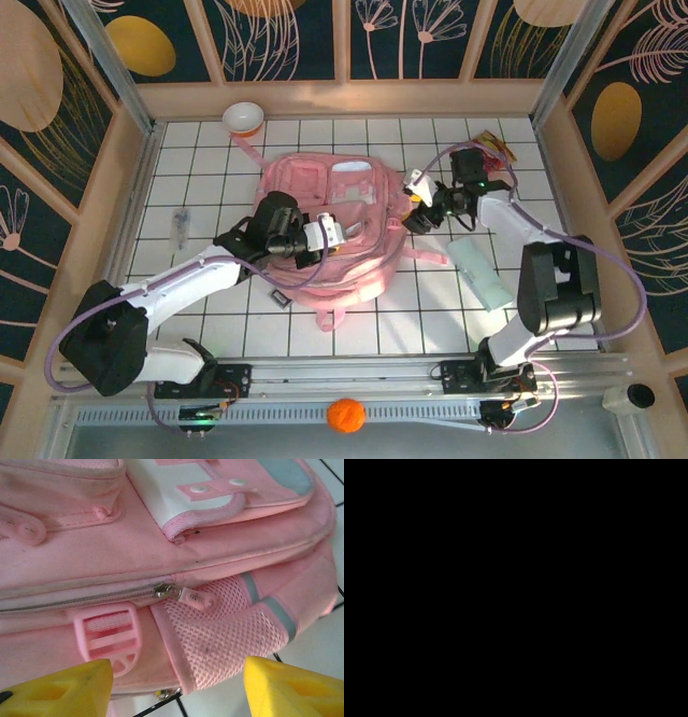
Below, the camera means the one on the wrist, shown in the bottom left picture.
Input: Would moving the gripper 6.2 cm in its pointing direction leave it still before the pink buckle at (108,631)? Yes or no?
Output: no
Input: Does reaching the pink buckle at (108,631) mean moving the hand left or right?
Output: It's left for the pink buckle at (108,631).
